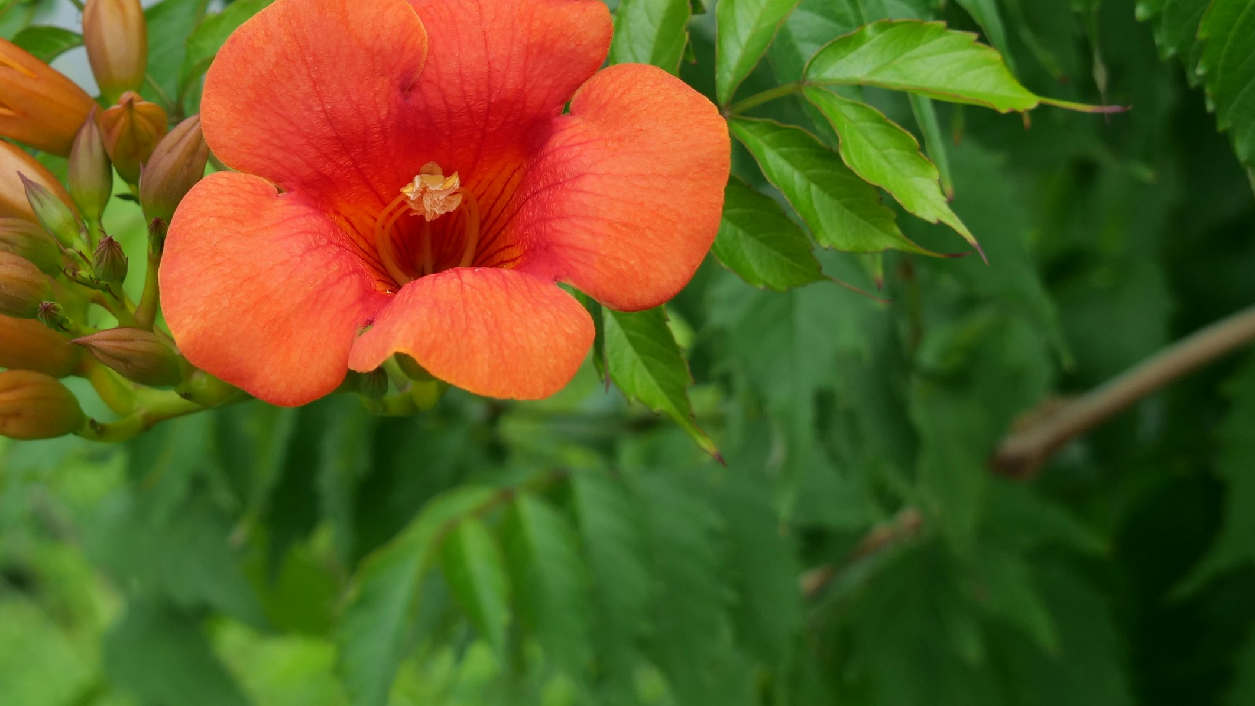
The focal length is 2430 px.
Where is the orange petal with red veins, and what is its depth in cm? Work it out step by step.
Position in the image: (483, 332)
Opposite edges: (363, 334), (593, 338)
Size in the image = √((593 - 363)² + (338 - 334)²) = 230 px
Actual size ≈ 2.3 cm
Distance = focal length · actual size / size in the image = 2430 · 2.3 / 230 = 24.3 cm
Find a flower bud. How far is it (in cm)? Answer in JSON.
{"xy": [18, 407], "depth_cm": 30.0}
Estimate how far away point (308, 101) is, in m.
0.263
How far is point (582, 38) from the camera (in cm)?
26.3
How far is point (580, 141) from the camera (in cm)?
26.1
